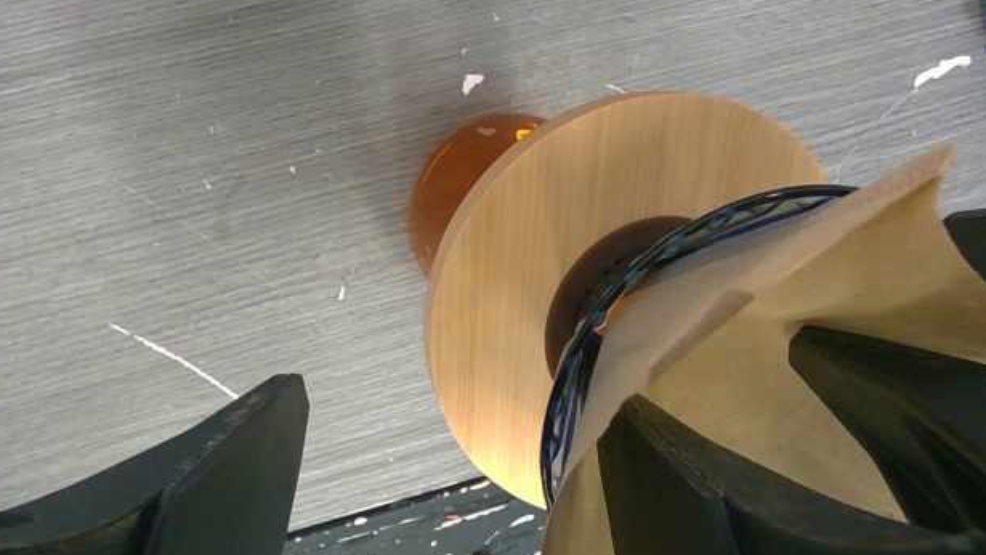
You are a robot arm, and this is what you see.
Prompt: How far to the side of the end effector does the brown paper coffee filter at column 685, row 326 lie?
(A) 0.035 m left (B) 0.035 m right
Response: B

